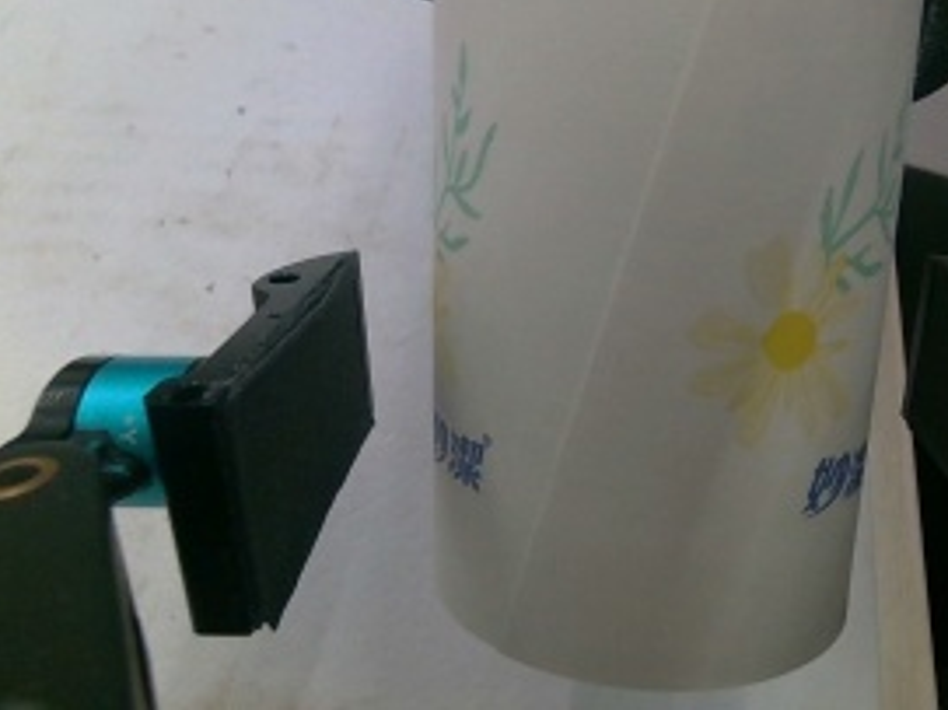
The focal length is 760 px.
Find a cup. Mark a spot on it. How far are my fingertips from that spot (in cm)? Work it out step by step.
Where the fingertips would meet: pixel (635, 339), depth: about 11.4 cm
Cup: pixel (652, 306), depth: about 8.4 cm
Forward = object depth - fingertip depth = 8.4 - 11.4 = -3.0 cm
Right of the fingertips: about -0.1 cm
Down from the fingertips: about -0.6 cm
Straight-line distance = sqrt(forward^2 + right^2 + down^2) = sqrt((-3.0)^2 + (-0.1)^2 + (-0.6)^2) = 3.1 cm
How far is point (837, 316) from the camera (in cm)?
8.1
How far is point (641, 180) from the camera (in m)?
0.08
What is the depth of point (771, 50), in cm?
7.9
